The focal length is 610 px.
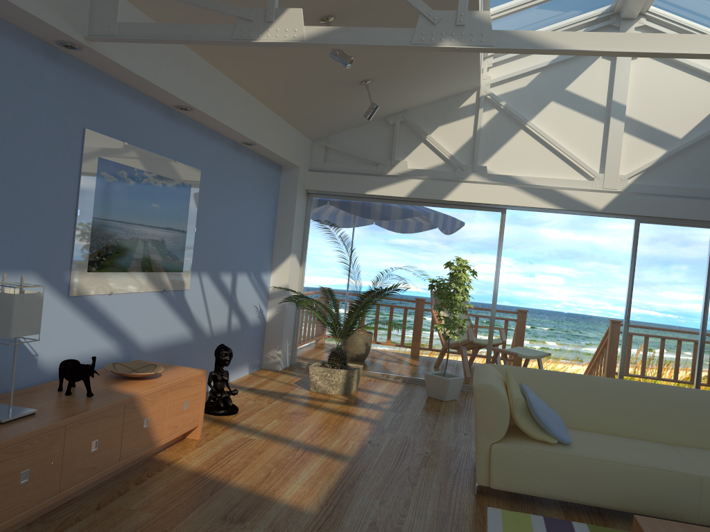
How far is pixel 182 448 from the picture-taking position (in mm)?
3810

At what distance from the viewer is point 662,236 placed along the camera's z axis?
6.18 meters

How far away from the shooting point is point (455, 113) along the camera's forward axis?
664cm

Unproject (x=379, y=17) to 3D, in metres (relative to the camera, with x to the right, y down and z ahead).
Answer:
(0.17, -1.76, 4.34)

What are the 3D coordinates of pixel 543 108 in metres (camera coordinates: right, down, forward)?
(1.98, -1.66, 6.46)

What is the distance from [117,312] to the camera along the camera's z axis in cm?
390

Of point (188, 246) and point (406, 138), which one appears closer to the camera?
point (188, 246)

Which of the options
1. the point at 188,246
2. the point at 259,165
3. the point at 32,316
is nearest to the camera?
the point at 32,316

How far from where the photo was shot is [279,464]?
12.1 feet

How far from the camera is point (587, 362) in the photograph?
12500 millimetres

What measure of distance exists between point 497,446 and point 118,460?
202 centimetres

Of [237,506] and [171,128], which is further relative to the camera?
[171,128]

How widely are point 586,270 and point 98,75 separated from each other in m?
11.0

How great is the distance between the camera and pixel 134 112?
12.7 feet

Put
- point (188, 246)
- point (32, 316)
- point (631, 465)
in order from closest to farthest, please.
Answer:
point (32, 316) < point (631, 465) < point (188, 246)

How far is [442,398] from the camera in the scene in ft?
19.4

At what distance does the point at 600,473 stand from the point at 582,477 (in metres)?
0.10

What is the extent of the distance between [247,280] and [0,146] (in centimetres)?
327

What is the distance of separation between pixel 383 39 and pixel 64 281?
2.14m

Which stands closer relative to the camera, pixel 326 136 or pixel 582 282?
pixel 326 136

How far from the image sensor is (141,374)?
348cm

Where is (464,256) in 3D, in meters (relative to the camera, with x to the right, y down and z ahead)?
(1.18, -0.10, 6.63)

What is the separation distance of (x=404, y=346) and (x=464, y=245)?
4.20 feet
